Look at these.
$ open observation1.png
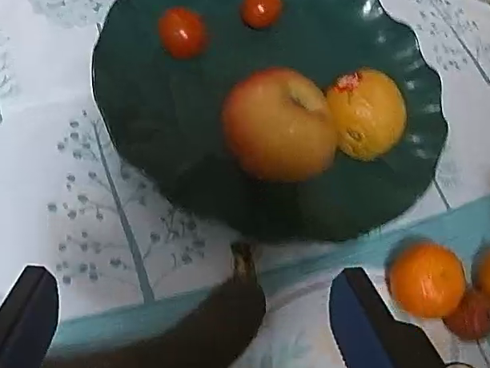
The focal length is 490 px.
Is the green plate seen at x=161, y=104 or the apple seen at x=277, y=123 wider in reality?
The green plate.

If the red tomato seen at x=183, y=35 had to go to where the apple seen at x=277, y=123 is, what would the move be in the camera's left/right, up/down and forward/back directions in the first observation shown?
Right 4.8 cm; down 6.1 cm; back 6.9 cm.

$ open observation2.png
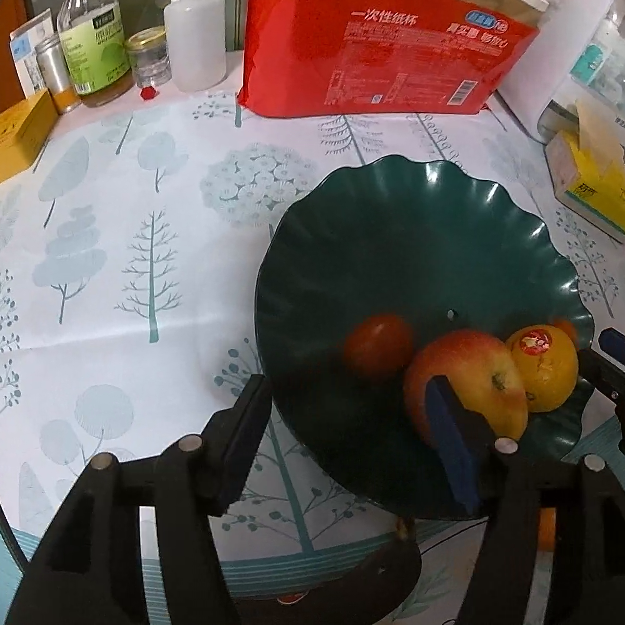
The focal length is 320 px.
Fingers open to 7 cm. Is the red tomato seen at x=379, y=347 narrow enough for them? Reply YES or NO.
YES.

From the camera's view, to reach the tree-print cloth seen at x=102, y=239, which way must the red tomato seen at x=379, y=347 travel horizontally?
Left.

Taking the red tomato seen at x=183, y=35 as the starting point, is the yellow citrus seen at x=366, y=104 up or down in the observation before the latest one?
Down.

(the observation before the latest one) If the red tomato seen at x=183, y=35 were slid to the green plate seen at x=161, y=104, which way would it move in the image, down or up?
Down.

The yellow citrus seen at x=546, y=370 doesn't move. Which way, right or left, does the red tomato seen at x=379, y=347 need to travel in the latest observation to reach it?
Right.

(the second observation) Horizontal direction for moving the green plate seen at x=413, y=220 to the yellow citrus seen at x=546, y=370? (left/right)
Right.

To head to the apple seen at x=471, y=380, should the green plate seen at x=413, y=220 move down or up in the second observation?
Down.

